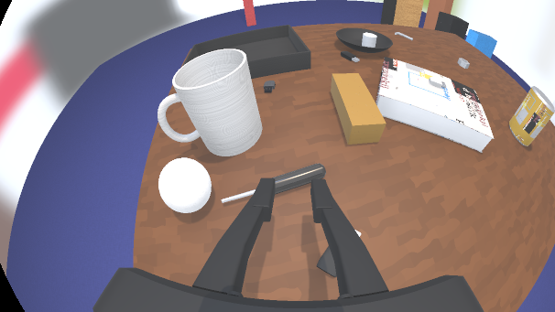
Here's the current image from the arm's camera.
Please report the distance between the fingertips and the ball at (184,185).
Around 97 millimetres, I'd say.
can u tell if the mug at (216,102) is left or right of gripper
Left, as far as I can tell.
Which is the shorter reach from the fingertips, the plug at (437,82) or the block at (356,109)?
closer: the block
